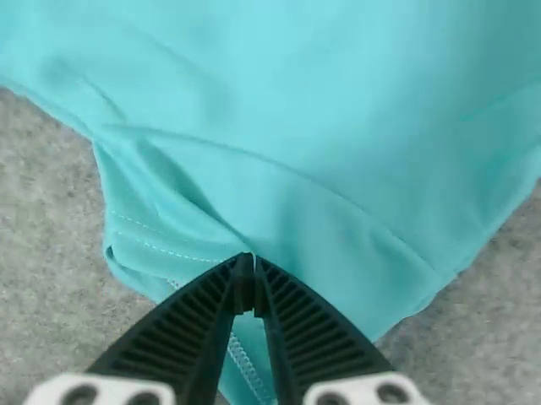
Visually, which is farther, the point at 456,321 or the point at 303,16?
the point at 456,321

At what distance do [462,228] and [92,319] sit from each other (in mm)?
159

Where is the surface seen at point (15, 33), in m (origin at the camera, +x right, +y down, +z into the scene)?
(-0.090, -0.058, 0.129)

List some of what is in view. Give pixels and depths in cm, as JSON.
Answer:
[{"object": "teal shirt", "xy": [295, 100], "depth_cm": 14.5}]

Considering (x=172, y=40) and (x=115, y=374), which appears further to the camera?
(x=172, y=40)

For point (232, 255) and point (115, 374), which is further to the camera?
point (232, 255)

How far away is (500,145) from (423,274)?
5.5 centimetres

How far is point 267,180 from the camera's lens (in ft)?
0.469

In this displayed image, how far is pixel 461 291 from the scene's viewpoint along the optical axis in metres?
0.168

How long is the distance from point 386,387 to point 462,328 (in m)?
0.115

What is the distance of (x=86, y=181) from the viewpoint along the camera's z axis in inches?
6.03

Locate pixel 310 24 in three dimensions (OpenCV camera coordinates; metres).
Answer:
(0.012, -0.066, 0.141)

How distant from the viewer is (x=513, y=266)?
168 millimetres

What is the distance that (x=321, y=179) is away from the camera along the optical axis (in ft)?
0.475

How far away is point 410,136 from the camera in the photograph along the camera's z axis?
0.470 feet

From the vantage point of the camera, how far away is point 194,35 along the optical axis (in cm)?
13.6

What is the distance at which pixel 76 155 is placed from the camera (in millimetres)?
151

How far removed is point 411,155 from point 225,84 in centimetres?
7.4
